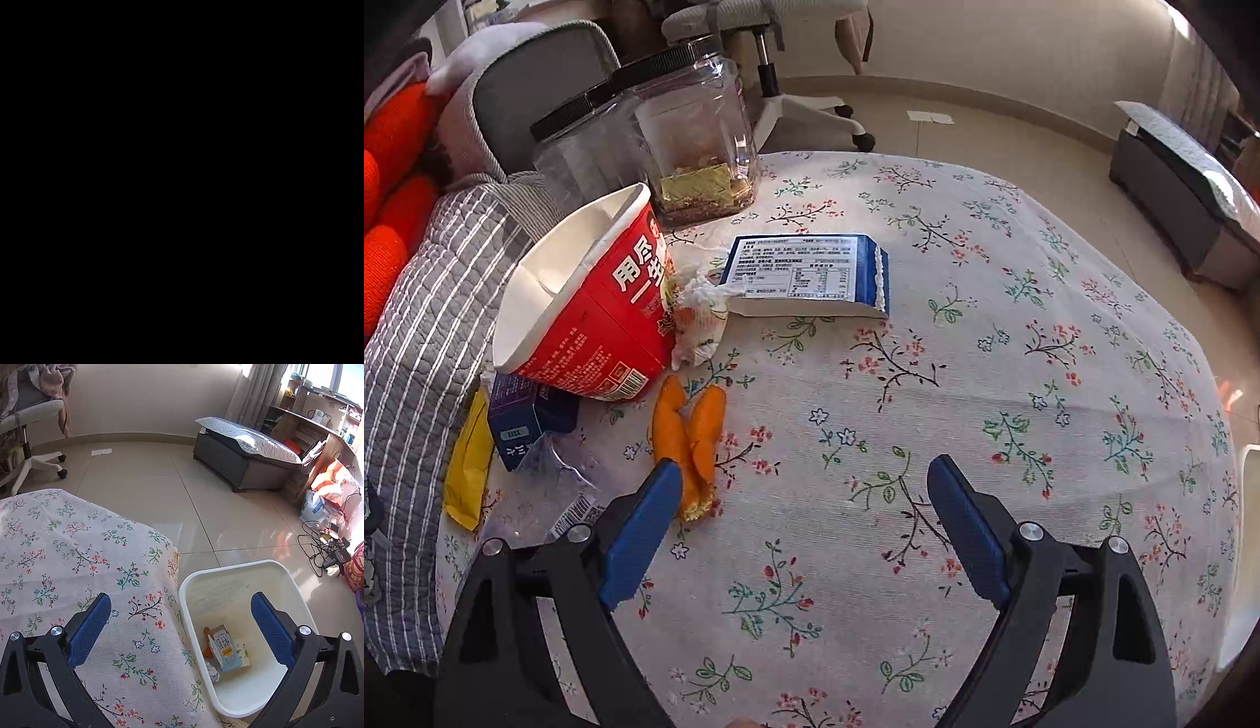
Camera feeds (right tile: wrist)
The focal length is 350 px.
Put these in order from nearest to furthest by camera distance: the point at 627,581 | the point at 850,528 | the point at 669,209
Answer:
1. the point at 627,581
2. the point at 850,528
3. the point at 669,209

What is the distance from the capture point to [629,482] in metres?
0.166

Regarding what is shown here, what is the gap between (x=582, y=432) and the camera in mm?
185

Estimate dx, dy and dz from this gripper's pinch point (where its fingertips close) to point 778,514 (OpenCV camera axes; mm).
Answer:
(-12, 32, 21)

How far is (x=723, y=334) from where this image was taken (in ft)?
0.684

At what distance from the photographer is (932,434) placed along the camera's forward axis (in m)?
0.161

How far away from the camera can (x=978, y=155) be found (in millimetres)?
785

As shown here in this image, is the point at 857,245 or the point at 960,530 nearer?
the point at 960,530

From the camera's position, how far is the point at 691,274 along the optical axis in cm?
18.7

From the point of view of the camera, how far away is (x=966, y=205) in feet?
0.815

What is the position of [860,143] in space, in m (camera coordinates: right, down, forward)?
(0.151, -0.627, 0.796)

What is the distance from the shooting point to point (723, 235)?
258mm

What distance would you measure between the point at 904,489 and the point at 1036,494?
0.231 ft

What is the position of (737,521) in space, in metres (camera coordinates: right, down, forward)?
(-0.033, 0.072, 0.152)

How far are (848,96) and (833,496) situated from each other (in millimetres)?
1591

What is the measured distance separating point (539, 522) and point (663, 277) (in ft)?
0.492

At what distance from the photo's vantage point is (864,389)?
0.586 feet

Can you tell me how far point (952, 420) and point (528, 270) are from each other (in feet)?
0.852

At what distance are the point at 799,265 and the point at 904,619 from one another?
19.7 cm

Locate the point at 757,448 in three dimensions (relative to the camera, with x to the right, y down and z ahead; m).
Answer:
(-0.024, 0.039, 0.170)

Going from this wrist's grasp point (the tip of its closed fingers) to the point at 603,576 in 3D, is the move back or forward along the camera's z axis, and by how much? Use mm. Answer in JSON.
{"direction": "back", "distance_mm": 73}

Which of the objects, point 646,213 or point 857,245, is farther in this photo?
point 857,245

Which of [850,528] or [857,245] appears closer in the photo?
[850,528]

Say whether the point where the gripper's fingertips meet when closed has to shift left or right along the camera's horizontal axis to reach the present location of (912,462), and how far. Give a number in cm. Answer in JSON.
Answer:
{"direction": "right", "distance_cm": 5.1}

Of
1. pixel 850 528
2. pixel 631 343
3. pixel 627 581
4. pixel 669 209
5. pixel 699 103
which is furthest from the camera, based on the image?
pixel 669 209

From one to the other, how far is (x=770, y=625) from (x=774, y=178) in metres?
0.352

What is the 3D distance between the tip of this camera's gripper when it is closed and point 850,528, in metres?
0.044
